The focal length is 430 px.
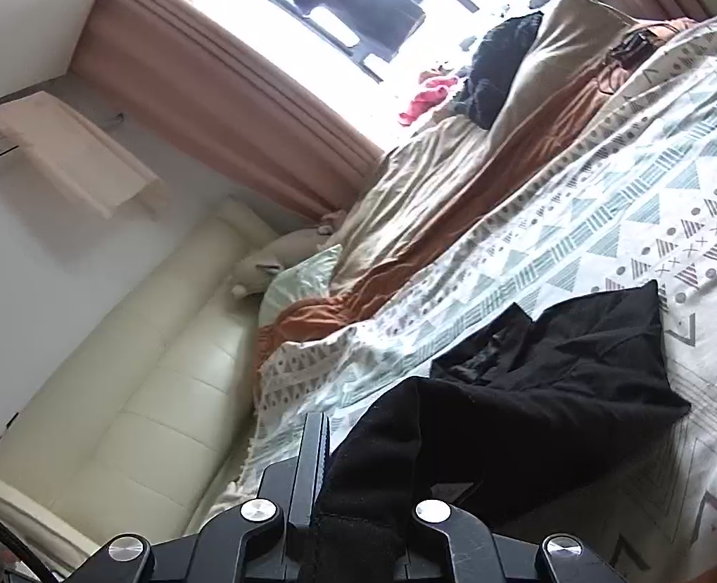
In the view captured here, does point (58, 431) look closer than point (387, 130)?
Yes

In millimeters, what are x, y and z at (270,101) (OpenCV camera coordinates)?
(-374, -829, 1792)

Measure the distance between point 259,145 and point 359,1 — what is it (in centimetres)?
88.0

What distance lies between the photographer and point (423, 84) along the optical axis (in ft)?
6.429

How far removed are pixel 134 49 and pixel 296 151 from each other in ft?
3.077

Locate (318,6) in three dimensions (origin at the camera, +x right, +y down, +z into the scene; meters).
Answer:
(-0.180, -1.398, 1.857)

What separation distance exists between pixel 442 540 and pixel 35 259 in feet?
5.925

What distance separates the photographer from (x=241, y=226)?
2068 mm

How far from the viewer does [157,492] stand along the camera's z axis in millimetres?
1101

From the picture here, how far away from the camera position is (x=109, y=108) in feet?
6.068

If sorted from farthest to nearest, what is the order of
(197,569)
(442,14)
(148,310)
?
(442,14) > (148,310) > (197,569)

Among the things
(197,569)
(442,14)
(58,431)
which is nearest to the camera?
(197,569)

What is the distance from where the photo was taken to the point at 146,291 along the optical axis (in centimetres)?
157.5

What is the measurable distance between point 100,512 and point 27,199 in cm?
128.7

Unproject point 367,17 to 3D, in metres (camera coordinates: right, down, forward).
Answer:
(0.057, -1.339, 1.879)

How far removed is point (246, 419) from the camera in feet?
4.837

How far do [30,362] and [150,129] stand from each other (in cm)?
127.1

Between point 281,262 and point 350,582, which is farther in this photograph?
point 281,262

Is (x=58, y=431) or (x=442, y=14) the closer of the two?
(x=58, y=431)

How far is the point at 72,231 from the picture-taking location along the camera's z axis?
1.541 m

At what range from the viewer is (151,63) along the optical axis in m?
1.698

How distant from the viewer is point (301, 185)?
2037 mm

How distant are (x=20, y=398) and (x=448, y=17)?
8.975 feet
